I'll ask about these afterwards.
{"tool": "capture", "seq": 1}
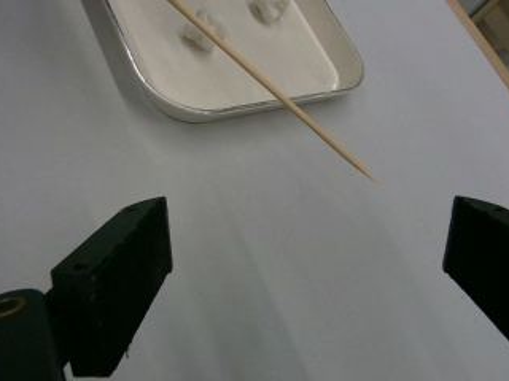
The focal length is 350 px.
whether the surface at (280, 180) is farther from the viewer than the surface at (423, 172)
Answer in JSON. {"result": false}
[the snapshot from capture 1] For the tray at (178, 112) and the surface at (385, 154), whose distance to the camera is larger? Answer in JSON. {"result": "surface at (385, 154)"}
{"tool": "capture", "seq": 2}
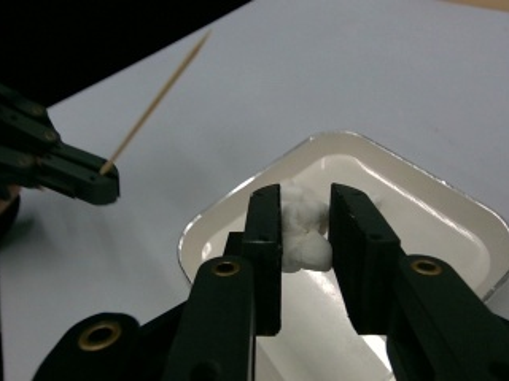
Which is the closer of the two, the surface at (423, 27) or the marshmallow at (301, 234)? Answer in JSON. {"result": "marshmallow at (301, 234)"}
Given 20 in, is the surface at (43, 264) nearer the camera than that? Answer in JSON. {"result": true}
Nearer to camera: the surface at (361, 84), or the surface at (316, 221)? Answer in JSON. {"result": "surface at (316, 221)"}
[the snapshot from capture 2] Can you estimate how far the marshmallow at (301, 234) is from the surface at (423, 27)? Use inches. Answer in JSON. {"result_in": 13.5}
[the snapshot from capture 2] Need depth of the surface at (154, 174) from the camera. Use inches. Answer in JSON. {"result_in": 12.2}
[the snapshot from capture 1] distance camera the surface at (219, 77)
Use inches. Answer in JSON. {"result_in": 7.7}
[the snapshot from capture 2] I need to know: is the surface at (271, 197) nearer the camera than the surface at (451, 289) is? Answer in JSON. {"result": false}
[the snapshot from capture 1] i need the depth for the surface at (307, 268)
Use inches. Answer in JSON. {"result_in": 6.6}
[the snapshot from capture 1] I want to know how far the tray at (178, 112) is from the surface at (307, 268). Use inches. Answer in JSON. {"result_in": 3.8}
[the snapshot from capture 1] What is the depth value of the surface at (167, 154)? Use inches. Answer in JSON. {"result_in": 6.5}
